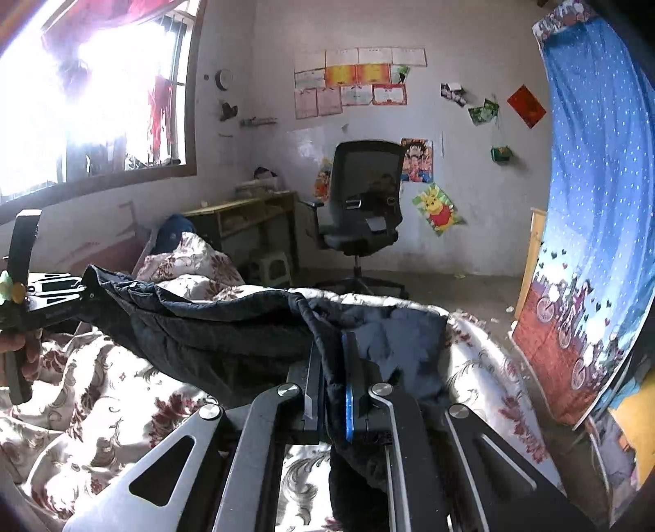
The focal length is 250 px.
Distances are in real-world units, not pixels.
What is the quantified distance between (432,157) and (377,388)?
2.115 meters

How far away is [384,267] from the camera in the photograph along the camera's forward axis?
2.211m

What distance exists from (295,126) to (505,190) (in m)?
1.901

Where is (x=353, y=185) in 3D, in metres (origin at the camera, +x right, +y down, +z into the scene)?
(0.121, -0.455, 1.201)

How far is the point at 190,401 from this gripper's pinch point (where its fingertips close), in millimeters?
441

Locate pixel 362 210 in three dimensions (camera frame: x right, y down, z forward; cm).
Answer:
(16.8, -33.5, 126.0)

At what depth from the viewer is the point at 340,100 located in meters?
1.745

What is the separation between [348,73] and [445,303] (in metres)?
2.010

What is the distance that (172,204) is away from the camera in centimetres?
123.3

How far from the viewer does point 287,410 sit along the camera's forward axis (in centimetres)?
7.1

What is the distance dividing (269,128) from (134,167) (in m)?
1.350

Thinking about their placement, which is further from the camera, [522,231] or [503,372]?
[522,231]

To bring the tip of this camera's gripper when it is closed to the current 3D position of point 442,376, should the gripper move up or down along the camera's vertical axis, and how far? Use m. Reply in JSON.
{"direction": "down", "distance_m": 0.148}

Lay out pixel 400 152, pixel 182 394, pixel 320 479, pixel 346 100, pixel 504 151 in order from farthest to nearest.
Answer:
pixel 346 100 > pixel 504 151 > pixel 400 152 > pixel 182 394 > pixel 320 479

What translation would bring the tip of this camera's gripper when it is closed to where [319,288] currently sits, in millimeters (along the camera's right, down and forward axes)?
(-72, 54, 1692)

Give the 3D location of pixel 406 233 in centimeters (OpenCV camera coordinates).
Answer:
(65.3, -36.2, 205.0)

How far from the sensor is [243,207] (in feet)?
4.692

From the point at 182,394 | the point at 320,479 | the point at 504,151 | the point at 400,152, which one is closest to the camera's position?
the point at 320,479

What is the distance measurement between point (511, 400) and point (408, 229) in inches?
71.80

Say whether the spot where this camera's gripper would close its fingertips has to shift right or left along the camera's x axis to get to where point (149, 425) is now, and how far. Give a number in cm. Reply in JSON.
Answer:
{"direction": "left", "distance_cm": 31.7}

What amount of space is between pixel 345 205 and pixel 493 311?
1.195m

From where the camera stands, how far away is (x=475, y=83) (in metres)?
1.372

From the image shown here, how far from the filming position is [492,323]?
1.310 metres

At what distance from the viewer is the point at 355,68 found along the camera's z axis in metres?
1.589

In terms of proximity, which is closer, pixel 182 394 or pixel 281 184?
pixel 182 394

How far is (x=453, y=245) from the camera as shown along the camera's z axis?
1.973m
